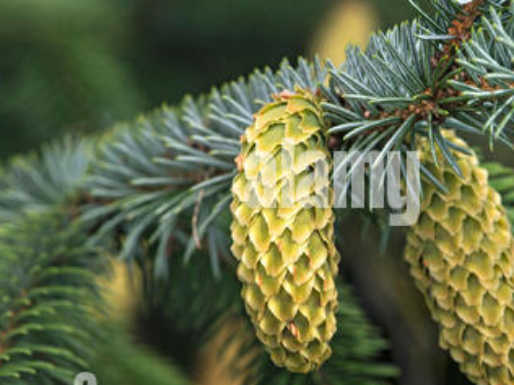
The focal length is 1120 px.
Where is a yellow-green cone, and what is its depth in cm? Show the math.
Location: (287, 233)
Edge pixels: (280, 96), (293, 369)
Apparent span = √((293 - 280)² + (369 - 96)²) = 273 px
Physical span ≈ 6.3 cm
Depth = focal length × physical span / apparent span = 1120 × 6.3 / 273 = 25.8 cm
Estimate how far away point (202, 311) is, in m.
0.376
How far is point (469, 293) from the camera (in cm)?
27.8
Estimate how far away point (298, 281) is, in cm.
25.6
